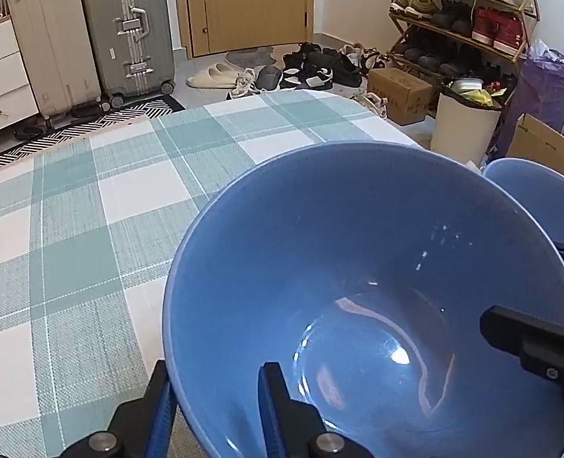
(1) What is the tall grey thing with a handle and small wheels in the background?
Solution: It is a suitcase.
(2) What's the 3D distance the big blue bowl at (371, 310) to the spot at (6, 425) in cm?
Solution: 23.3 cm
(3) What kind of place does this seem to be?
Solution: It looks like a room in a home, with a table in front and shoes kept near a wooden door.
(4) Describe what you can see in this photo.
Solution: A large, glossy blue bowl fills much of the view, with black gripper parts around it and part of another blue item at the right edge. They are at a table covered with a teal-and-white checked cloth. Behind it are suitcases, shoes on the floor and on a rack, a cardboard box and a bin.
